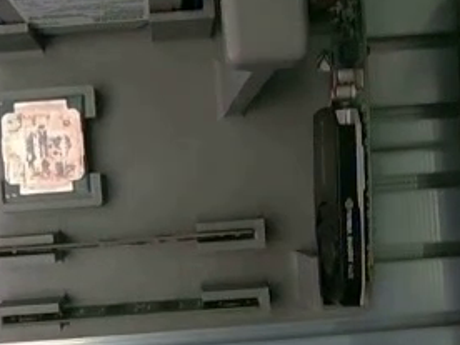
The distance between the lens and the processor chip at (x=40, y=130) is 348 mm.
For the processor chip at (x=40, y=130), the width is 43 mm.
